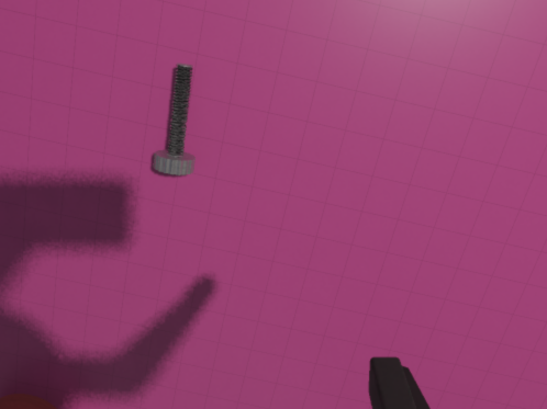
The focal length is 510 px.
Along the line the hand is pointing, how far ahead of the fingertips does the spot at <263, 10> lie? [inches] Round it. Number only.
6
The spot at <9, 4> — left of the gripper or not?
Yes.
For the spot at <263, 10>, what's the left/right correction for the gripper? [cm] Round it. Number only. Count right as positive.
2
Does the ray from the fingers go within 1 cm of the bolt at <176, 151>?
No.
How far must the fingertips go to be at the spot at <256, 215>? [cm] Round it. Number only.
17
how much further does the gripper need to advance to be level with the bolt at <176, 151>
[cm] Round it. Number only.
15
